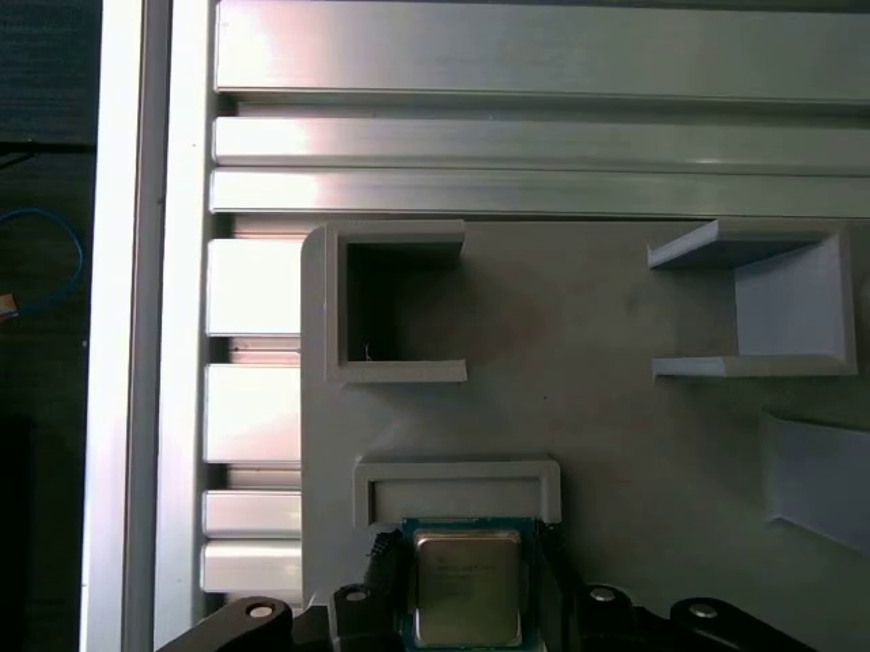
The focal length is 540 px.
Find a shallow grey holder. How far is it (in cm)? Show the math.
Position in the image: (790, 264)
Endpoints: (748, 220), (754, 375)
Apparent size = √((754 - 748)² + (375 - 220)²) = 155 px
Actual size ≈ 3.8 cm
Depth = focal length × actual size / apparent size = 540 × 3.8 / 155 = 13.2 cm
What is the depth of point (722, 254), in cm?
14.7
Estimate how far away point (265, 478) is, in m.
0.171
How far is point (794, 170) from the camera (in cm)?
17.7
